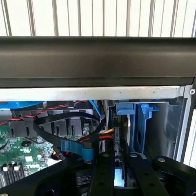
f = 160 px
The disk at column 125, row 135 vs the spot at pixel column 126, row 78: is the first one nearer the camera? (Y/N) N
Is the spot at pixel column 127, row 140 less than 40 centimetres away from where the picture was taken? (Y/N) Y
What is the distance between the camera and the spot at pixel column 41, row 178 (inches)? 3.1 inches
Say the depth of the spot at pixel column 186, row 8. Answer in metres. 0.268 metres
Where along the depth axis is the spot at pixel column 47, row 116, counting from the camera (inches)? 8.3 inches
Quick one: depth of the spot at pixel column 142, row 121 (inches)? 7.3 inches
